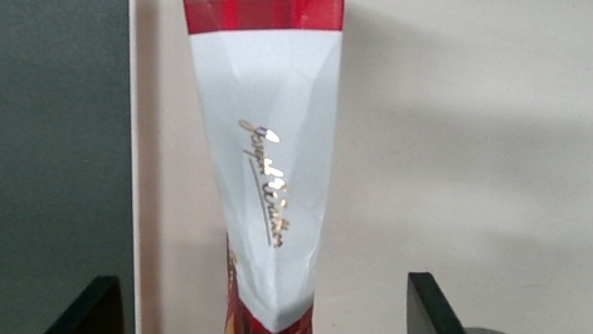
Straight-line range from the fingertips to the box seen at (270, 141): 0.069 meters.
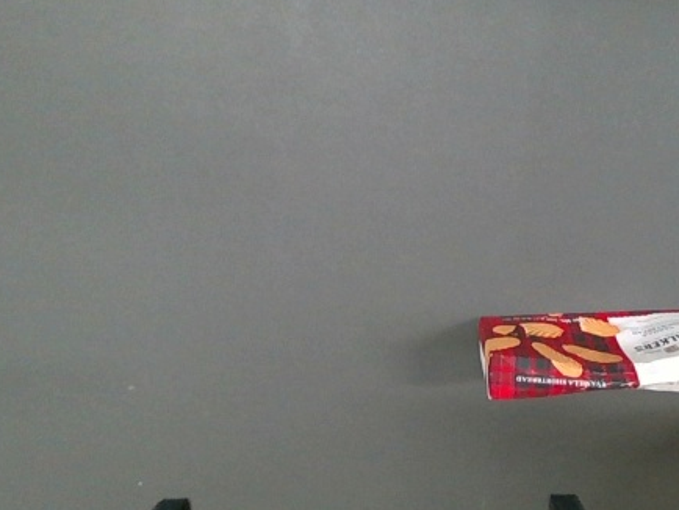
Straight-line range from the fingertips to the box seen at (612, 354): 0.399 meters.
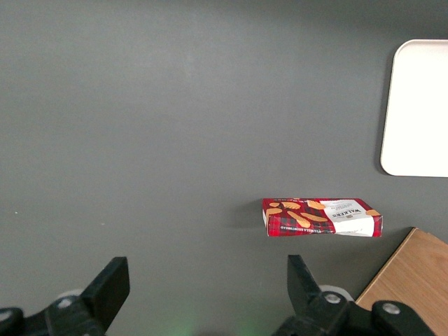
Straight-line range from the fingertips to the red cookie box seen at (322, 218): 0.409 meters.
